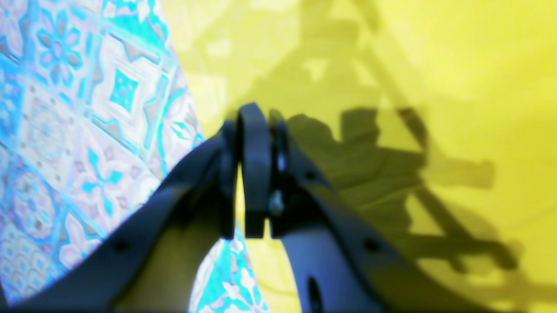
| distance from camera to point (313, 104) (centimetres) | 17.3 |
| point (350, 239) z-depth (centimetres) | 6.9 |
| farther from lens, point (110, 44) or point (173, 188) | point (110, 44) |
